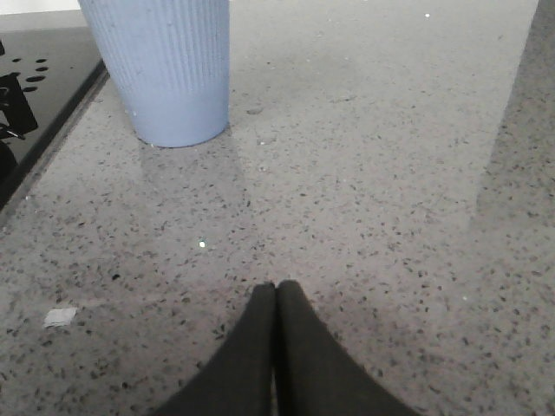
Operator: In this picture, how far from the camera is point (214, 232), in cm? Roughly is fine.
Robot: Point (214, 232) sits about 18 centimeters away.
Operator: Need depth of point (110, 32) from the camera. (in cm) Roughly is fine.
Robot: It's about 20 centimeters away.
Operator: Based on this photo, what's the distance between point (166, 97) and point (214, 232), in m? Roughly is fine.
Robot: My estimate is 0.08 meters.
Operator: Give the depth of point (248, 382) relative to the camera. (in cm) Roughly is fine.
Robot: The depth is 7 centimeters.
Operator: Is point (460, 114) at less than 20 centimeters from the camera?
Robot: No.
